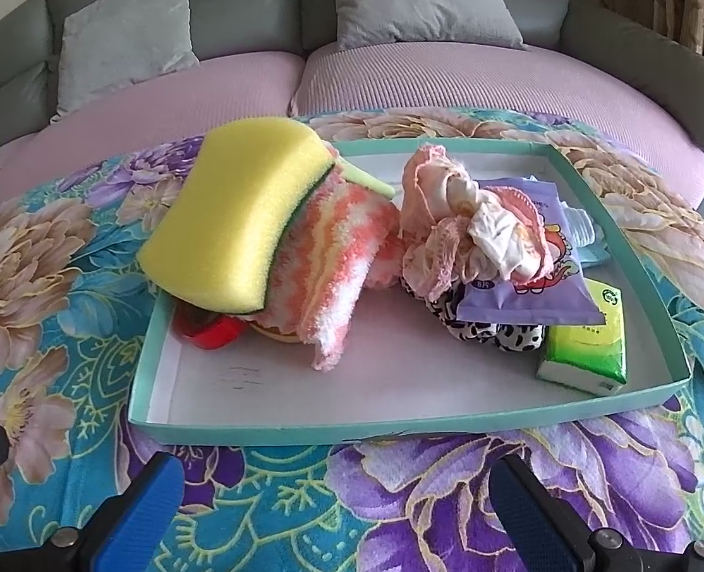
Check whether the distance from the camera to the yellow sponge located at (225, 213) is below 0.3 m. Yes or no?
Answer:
Yes
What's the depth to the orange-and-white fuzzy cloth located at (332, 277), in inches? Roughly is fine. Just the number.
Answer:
6
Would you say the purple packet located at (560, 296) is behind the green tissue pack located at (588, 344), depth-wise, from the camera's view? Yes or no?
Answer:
No
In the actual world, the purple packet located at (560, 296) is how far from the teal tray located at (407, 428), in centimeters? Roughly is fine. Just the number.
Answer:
8
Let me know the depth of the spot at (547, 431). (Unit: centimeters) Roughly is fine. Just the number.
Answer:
17
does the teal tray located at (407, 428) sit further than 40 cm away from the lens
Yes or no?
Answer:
No
